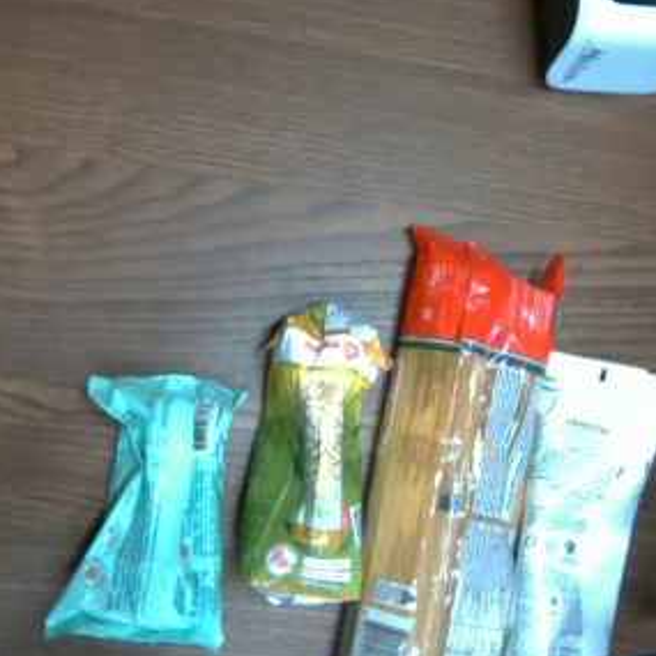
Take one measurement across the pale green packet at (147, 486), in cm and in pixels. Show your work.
Real span: about 12.3 cm
Edge pixels: (133, 642), (158, 376)
Span in pixels = sqrt((158 - 133)^2 + (642 - 376)^2) = 267 px
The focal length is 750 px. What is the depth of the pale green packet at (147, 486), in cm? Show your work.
Depth = focal length * real span / span in pixels = 750 * 12.3 / 267 = 34.6 cm
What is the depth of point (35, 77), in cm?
41.1
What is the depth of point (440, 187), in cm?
43.8
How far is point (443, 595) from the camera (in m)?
0.352
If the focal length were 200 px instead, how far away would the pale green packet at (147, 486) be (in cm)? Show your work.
Depth = focal length * real span / span in pixels = 200 * 12.3 / 267 = 9.2 cm
